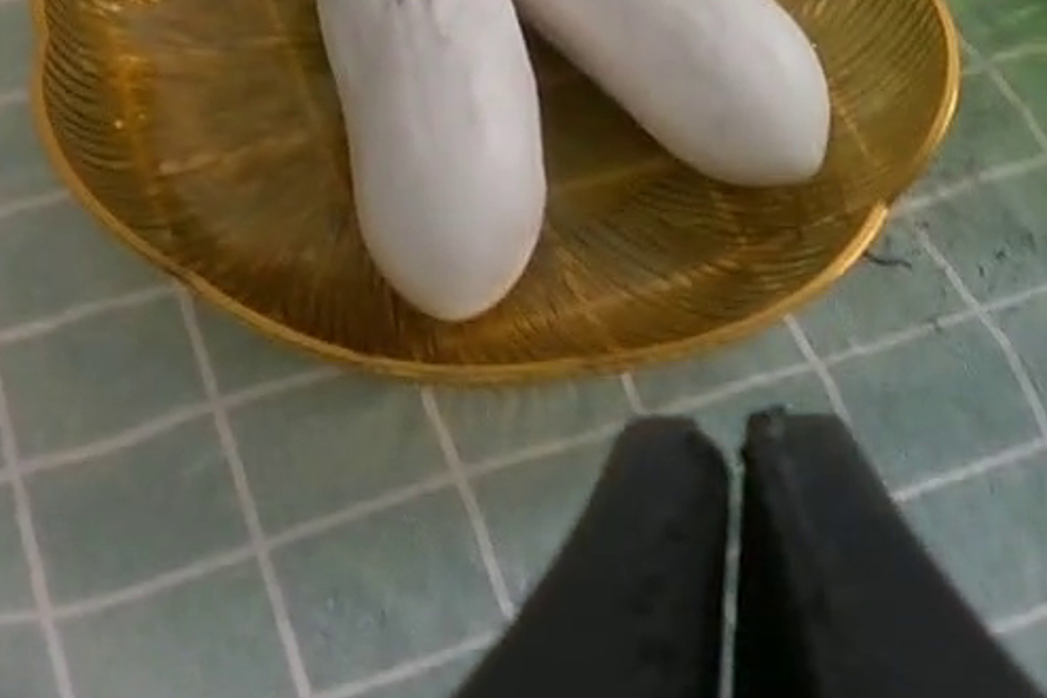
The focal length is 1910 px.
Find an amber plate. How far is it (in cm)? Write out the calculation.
Position in the image: (189, 113)
Endpoints: (37, 75), (953, 27)
Apparent size = √((953 - 37)² + (75 - 27)²) = 917 px
True size ≈ 24.0 cm
Distance from the camera = focal length · true size / apparent size = 1910 · 24.0 / 917 = 50.0 cm
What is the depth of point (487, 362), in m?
0.463
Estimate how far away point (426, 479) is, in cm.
44.5
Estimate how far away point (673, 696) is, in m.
0.083
